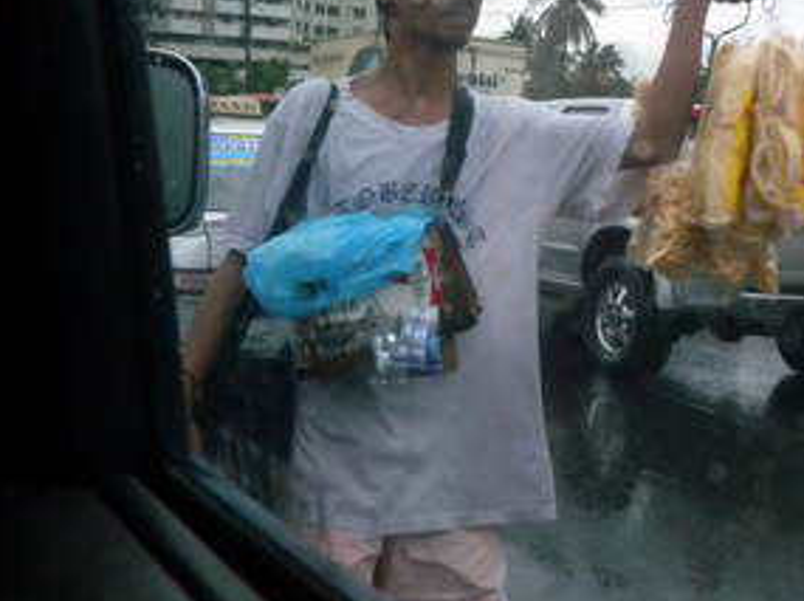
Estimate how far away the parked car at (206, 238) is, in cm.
243.8
